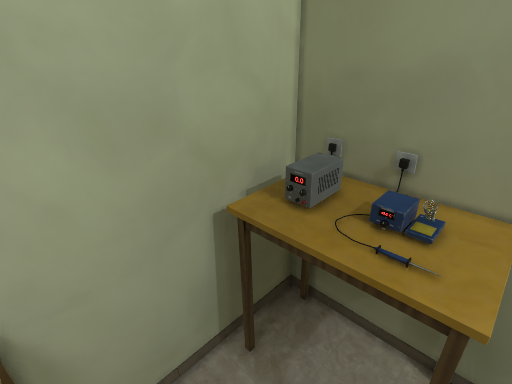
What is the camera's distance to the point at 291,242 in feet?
3.28

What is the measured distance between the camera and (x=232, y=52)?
113.0 cm

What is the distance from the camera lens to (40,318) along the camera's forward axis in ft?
2.98

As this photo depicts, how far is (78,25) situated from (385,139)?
3.796ft

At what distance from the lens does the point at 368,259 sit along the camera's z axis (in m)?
0.88

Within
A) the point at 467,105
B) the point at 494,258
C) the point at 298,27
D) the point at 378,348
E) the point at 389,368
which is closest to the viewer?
the point at 494,258

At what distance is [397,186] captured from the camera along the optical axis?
4.218ft

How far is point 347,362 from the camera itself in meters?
1.52

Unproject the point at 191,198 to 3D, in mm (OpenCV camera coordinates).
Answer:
(-266, 27, 1197)

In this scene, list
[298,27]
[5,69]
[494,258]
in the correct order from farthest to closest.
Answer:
[298,27] → [494,258] → [5,69]

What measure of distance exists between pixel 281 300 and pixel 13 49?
69.69 inches

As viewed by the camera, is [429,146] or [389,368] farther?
[389,368]

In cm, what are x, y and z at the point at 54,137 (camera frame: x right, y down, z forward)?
(-55.2, -14.9, 79.5)

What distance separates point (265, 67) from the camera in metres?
1.28

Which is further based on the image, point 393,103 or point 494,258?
point 393,103

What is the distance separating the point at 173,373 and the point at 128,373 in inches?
10.53

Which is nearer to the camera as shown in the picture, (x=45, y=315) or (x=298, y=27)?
(x=45, y=315)

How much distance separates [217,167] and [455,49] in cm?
96.3

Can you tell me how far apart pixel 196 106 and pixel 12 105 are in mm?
540

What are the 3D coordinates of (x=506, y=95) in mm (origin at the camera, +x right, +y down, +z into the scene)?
(808, -311, 936)

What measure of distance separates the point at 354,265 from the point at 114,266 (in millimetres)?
819

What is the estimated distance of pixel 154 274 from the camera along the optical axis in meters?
1.18

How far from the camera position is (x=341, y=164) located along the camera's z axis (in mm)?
1232
